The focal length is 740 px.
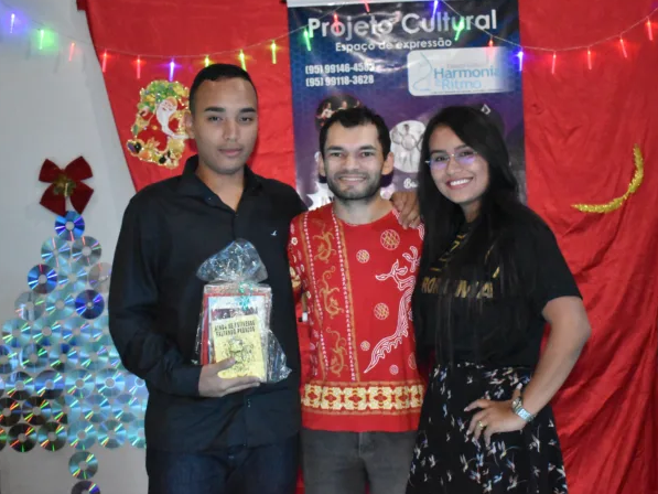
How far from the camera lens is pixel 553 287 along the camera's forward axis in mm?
1701

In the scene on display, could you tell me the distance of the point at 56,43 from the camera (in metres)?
3.11

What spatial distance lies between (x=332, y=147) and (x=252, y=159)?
1101 millimetres

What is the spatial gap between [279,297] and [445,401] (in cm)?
53

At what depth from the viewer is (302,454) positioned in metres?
2.06

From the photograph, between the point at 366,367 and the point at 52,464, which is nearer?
the point at 366,367

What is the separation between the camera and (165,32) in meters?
2.98

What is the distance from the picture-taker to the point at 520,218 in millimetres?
1774

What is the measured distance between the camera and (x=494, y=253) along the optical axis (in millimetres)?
1765

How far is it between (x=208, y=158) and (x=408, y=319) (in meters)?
0.69

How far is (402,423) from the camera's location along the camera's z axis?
6.40 ft

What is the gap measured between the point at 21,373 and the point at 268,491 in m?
1.60

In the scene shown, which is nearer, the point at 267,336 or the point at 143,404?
the point at 267,336

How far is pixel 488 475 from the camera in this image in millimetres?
1728

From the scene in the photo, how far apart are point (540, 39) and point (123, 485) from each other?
8.42 feet

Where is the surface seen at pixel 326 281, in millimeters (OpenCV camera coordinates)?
(-6, 93, 1990)

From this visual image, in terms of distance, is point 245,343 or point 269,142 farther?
point 269,142

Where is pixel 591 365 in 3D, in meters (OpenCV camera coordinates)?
(1.08, 0.49, 3.01)

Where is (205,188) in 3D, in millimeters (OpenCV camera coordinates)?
(-334, -160, 2013)

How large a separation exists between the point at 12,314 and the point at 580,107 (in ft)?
8.25

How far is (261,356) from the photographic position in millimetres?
1817
